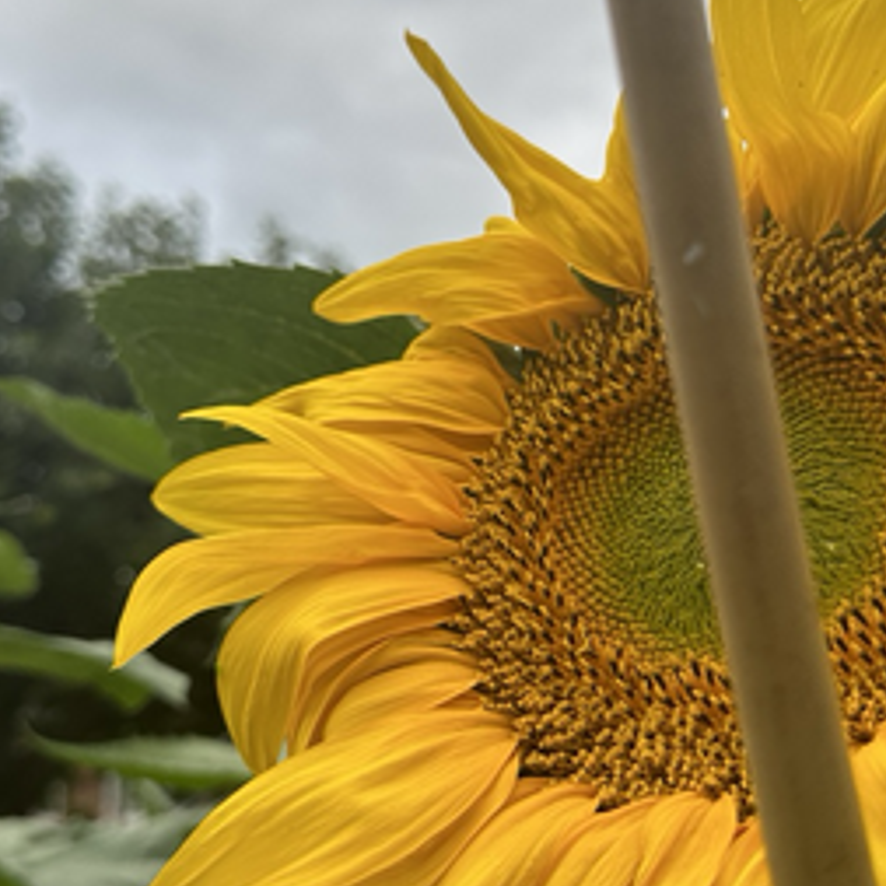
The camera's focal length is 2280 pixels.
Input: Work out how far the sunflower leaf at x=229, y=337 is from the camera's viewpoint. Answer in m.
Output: 0.610m
